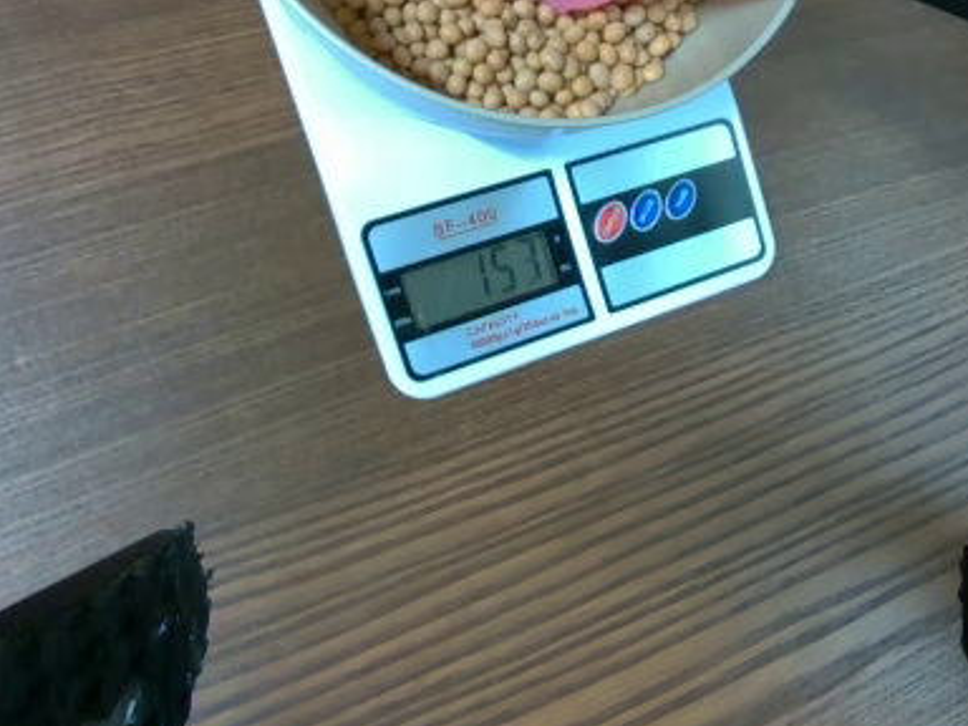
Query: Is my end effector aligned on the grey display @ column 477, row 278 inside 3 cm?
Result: No
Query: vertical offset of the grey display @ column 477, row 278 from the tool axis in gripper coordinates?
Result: Down 4.8 cm
